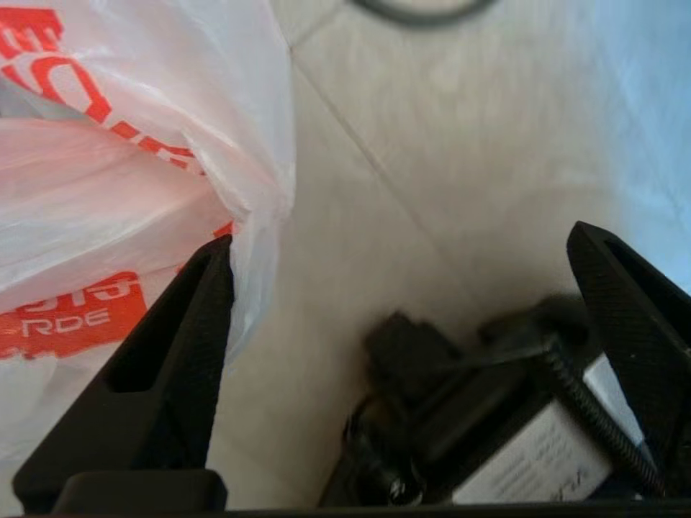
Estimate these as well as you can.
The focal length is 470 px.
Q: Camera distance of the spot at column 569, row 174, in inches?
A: Roughly 22.8 inches
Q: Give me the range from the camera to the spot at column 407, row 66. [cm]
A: Roughly 48.9 centimeters
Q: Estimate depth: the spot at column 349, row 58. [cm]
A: Roughly 46.9 centimeters
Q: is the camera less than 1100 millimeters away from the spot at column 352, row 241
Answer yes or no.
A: Yes
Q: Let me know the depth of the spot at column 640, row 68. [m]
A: Roughly 0.582 meters
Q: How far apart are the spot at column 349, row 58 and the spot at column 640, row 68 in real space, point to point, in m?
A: Roughly 0.390 meters
